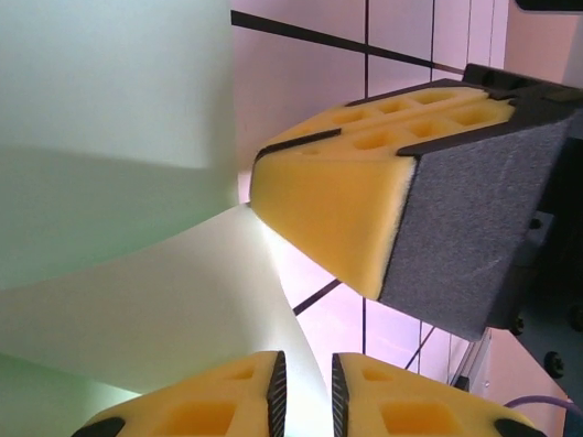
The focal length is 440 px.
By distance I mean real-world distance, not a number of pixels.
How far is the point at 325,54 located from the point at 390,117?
0.065 meters

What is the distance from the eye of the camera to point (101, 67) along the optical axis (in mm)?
90

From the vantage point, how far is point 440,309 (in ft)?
0.343

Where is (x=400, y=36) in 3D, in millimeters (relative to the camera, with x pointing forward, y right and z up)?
(225, 57, 95)

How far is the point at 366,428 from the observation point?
6.1 cm

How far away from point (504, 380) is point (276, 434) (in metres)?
0.698

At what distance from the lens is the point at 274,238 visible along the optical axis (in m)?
0.149

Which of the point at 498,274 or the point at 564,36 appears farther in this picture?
the point at 564,36

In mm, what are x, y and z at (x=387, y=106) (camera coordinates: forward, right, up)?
(123, 27, 32)

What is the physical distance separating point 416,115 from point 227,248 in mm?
64

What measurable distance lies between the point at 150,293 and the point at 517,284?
0.093 m

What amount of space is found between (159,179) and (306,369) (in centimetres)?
10.7

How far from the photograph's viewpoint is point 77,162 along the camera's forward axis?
3.48 inches

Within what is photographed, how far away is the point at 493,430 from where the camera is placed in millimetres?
60

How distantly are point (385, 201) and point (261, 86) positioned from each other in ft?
0.211

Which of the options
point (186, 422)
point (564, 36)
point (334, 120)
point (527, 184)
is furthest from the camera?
point (564, 36)

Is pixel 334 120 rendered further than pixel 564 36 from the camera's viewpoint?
No

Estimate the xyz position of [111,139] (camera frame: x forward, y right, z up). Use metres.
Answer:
(0.094, -0.039, 0.017)

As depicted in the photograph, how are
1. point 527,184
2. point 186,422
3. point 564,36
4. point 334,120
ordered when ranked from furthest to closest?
point 564,36, point 334,120, point 527,184, point 186,422

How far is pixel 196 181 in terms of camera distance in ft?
0.381

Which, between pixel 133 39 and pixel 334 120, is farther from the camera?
pixel 334 120

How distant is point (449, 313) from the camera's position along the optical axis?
0.345 ft

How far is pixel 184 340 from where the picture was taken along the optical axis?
0.115 meters
